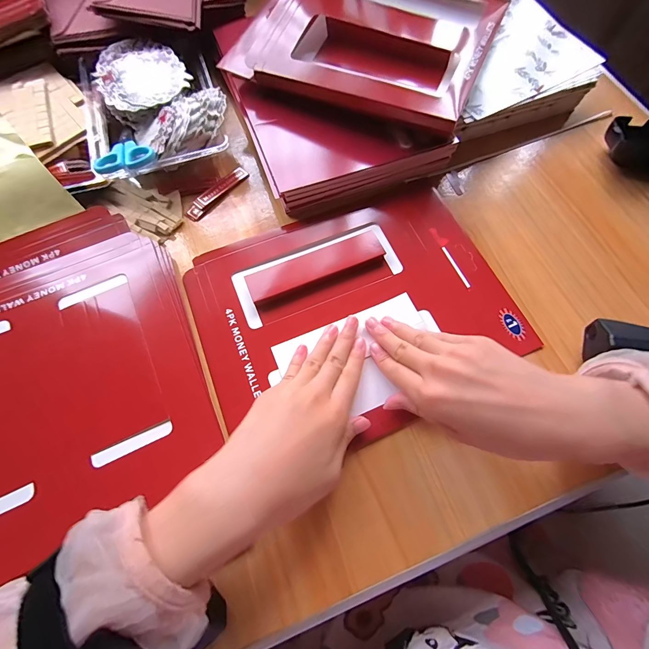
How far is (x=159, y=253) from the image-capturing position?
28.2cm

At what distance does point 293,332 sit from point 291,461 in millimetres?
116

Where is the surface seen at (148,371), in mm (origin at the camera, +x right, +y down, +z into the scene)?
(-135, 36, 242)

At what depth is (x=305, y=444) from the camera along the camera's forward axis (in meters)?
0.184

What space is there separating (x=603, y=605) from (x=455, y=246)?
302 mm

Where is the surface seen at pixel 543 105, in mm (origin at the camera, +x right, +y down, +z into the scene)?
(228, -228, 329)

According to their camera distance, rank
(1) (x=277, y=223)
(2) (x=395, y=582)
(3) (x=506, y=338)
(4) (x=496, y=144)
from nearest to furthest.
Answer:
(2) (x=395, y=582) < (3) (x=506, y=338) < (1) (x=277, y=223) < (4) (x=496, y=144)

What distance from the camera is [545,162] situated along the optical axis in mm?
326

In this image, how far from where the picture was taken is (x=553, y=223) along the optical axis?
304 millimetres

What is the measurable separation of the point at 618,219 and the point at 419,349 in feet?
0.847

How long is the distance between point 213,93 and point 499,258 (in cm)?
30.9

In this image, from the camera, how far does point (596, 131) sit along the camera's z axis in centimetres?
34.5

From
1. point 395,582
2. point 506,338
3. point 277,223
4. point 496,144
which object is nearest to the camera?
point 395,582

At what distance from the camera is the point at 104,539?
143 mm

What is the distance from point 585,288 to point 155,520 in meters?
0.359

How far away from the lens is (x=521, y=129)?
34.6 centimetres

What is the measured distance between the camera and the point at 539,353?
25.8 centimetres

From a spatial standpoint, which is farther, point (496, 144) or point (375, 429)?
point (496, 144)

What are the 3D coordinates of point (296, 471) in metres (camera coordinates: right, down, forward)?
(-0.015, 0.081, 0.173)

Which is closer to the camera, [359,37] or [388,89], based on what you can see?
[388,89]

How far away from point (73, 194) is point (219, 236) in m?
0.136

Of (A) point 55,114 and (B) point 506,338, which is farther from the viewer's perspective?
(A) point 55,114

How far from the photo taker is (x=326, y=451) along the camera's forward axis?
19.1 cm
